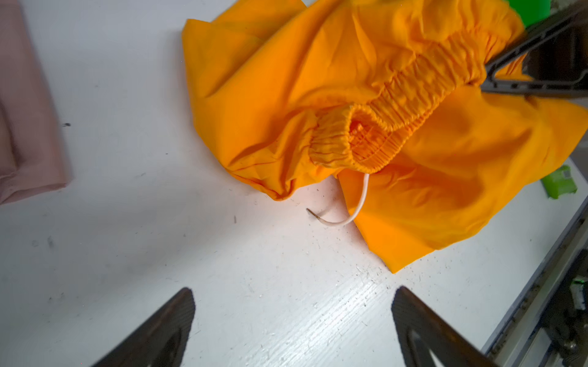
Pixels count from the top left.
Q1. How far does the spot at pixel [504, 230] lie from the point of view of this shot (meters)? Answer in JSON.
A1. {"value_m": 0.336}

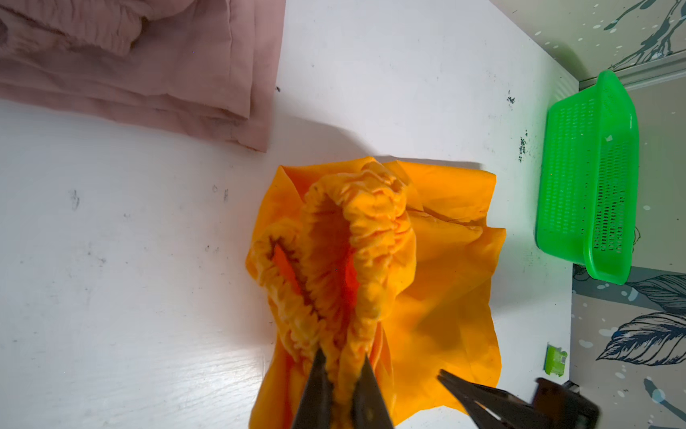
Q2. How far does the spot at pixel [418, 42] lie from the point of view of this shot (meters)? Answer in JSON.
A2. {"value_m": 0.370}

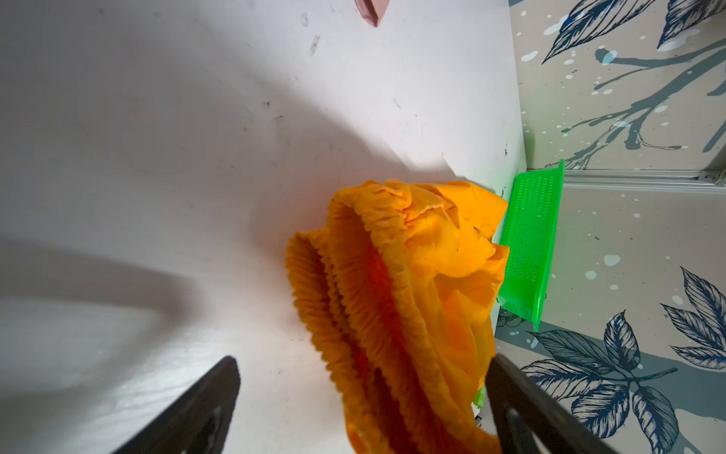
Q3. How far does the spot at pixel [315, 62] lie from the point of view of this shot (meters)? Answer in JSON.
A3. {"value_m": 0.136}

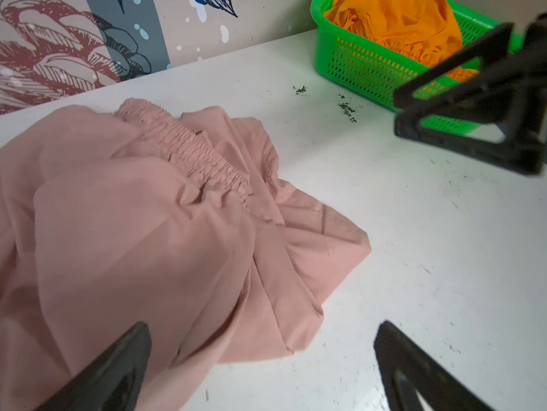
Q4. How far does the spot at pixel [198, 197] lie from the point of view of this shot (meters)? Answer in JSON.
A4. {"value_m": 0.200}

